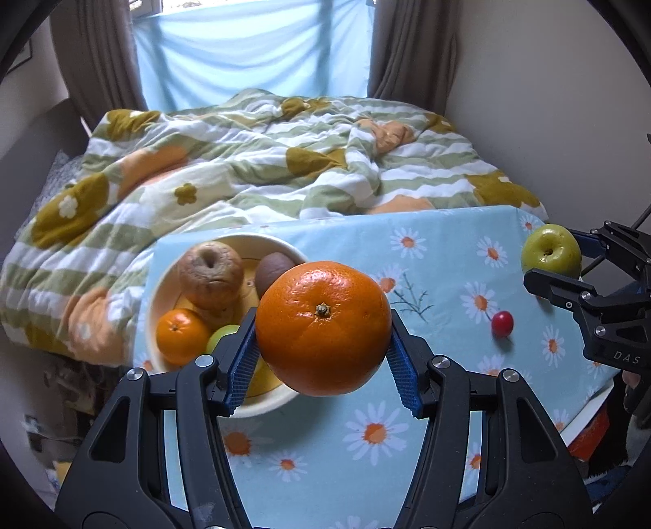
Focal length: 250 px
The rumpled striped floral quilt at (265, 162) is at a depth of 66.2 centimeters.
The camera sees the wrinkled brown apple at (212, 274) at a depth of 21.5 centimeters.
Of the two, the dark brown fruit at (273, 267) and the spot at (388, 247), the one nearest the camera is the dark brown fruit at (273, 267).
For the cream bowl at (162, 285) versus the spot at (215, 173), closer to the camera is the cream bowl at (162, 285).
Of the spot at (486, 210) and the spot at (438, 127), the shallower in depth is the spot at (486, 210).
The depth of the spot at (440, 165) is 77.0 centimeters.
The spot at (282, 431) lies at roughly 18.8 centimeters from the camera.
In this image, the depth of the spot at (174, 403) is roughly 5.9 centimeters.
